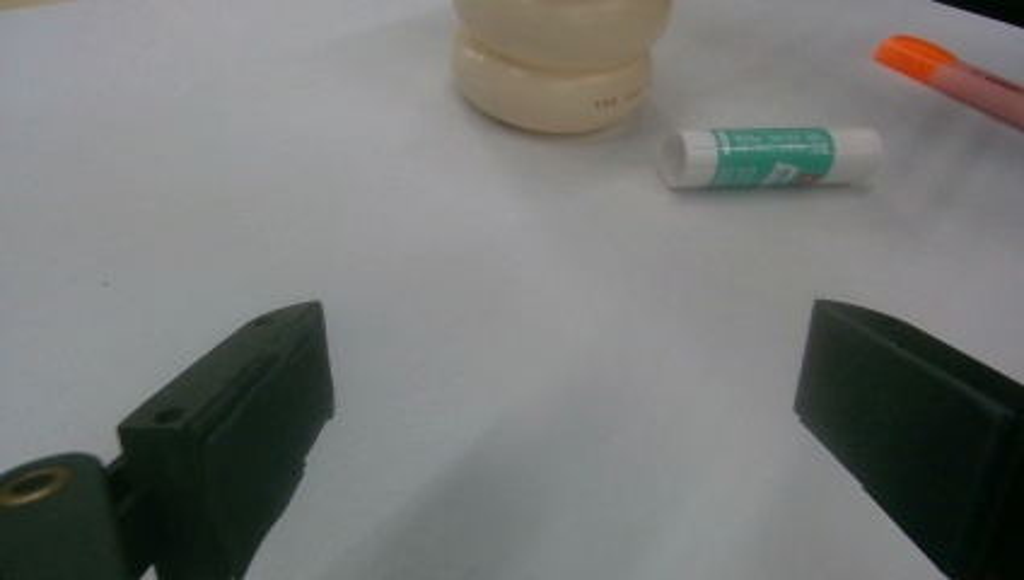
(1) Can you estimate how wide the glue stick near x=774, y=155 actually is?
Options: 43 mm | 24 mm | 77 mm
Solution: 24 mm
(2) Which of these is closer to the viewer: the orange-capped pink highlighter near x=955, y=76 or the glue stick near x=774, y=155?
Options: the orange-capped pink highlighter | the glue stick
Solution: the glue stick
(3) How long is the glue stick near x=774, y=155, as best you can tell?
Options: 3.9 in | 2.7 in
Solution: 3.9 in
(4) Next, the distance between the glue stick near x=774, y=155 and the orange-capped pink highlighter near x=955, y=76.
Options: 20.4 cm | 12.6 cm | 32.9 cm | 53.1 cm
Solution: 20.4 cm
